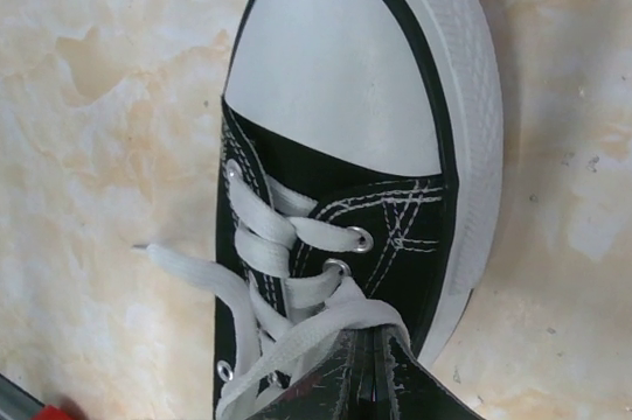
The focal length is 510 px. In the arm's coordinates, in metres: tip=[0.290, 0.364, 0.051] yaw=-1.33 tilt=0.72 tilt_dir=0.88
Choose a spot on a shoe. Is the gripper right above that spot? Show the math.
Shoe: pixel (362, 99)
Spot straight below the gripper: (420, 286)
Gap right in the picture ≈ 0.000 m
Gap up in the picture ≈ 0.064 m
Picture right, in the arm's axes = (cos(yaw), sin(yaw)) = (cos(-1.33), sin(-1.33)) = (0.238, -0.971)
Picture up, in the arm's axes = (-sin(yaw), cos(yaw)) = (0.971, 0.238)
Move = gap right * picture right + gap up * picture up = 0.000 * (0.238, -0.971) + 0.064 * (0.971, 0.238) = (0.062, 0.015) m
Goal = tip + move = (0.290, 0.364) + (0.062, 0.015) = (0.352, 0.379) m
Length of the move = sqrt(0.062^2 + 0.015^2) = 0.064 m
Lined up (within 0.02 m)? 0.064 >= 0.02, so no
